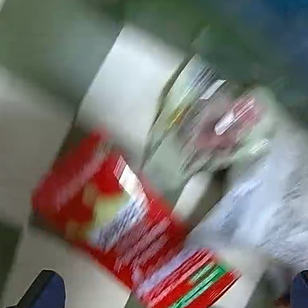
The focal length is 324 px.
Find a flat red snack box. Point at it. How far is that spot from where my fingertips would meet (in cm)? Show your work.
Where the fingertips would meet: at (175, 267), depth ≈ 13.1 cm
Flat red snack box: at (132, 237), depth ≈ 18.6 cm
Ahead = object depth - fingertip depth = 18.6 - 13.1 = 5.5 cm
Right of the fingertips ≈ -2.5 cm
Down from the fingertips ≈ -0.3 cm
Total distance = √(ahead² + right² + down²) = √(5.5² + (-2.5)² + (-0.3)²) = 6.0 cm
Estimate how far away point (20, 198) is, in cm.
17.6
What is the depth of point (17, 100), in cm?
16.6
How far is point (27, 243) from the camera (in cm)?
18.0
